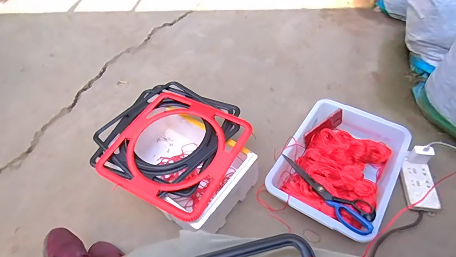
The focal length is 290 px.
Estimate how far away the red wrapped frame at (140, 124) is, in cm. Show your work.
Edge pixels: (202, 103), (142, 199)
Real size ≈ 32.4 cm
Size in pixels = √((202 - 142)² + (199 - 103)²) = 113 px
Distance = focal length × real size / size in pixels = 290 × 32.4 / 113 = 83.2 cm
